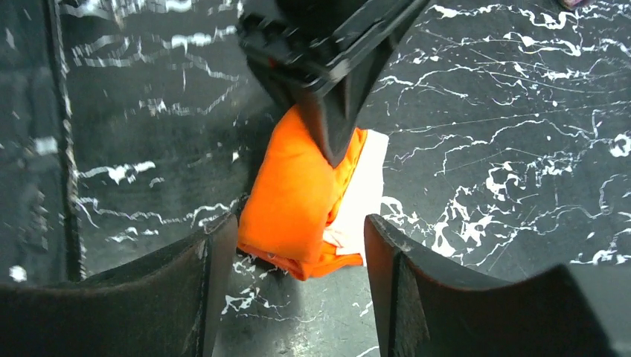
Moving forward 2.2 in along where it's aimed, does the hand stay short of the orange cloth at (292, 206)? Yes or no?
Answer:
no
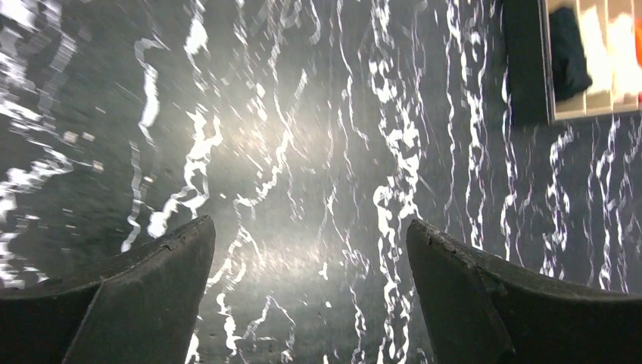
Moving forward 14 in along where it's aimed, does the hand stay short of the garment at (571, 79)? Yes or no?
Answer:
no
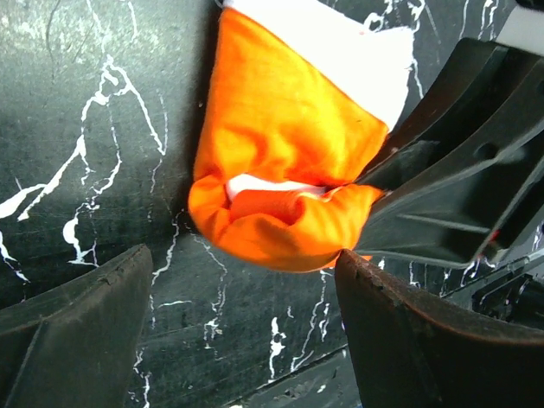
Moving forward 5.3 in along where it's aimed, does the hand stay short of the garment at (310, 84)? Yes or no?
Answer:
no
